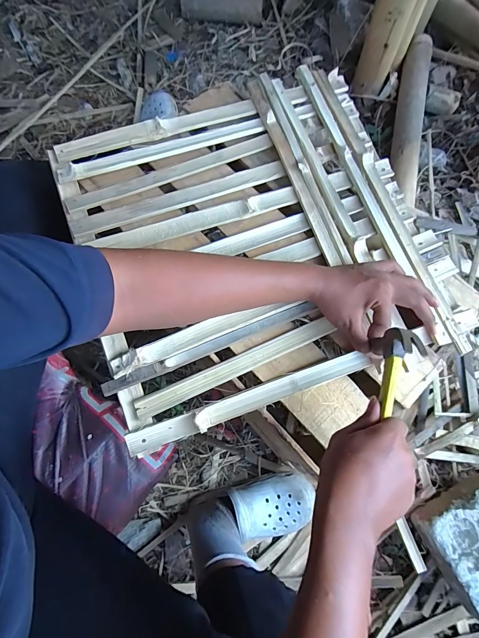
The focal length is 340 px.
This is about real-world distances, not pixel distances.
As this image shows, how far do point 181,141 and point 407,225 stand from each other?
0.381 m

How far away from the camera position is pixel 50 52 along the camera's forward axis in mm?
1060

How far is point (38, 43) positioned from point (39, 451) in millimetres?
1221

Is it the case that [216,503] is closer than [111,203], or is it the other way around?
[111,203]

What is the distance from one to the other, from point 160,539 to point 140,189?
0.684m

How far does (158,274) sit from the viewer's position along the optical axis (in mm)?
352

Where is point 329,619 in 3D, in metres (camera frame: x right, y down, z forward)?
(0.069, 0.231, 0.256)

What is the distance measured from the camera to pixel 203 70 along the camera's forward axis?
3.492ft

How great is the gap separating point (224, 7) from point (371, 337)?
1.219 meters

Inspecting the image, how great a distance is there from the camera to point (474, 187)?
95.5cm

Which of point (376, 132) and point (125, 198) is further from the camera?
point (376, 132)

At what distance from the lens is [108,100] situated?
1028 millimetres

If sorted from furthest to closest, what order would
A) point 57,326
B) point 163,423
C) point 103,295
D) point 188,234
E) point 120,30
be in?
1. point 120,30
2. point 188,234
3. point 163,423
4. point 103,295
5. point 57,326

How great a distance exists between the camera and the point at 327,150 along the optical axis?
0.562 metres

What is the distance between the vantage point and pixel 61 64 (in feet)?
3.425

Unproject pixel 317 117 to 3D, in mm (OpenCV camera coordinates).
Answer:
(130, -339, 581)

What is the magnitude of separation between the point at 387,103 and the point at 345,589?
1.191m

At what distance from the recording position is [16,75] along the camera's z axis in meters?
1.023

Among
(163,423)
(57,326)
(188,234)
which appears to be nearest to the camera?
(57,326)

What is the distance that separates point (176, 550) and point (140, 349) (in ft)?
1.698

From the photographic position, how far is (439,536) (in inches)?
24.74

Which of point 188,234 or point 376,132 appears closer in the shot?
point 188,234

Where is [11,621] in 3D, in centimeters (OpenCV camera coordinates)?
(-16.8, 22.4, 24.6)
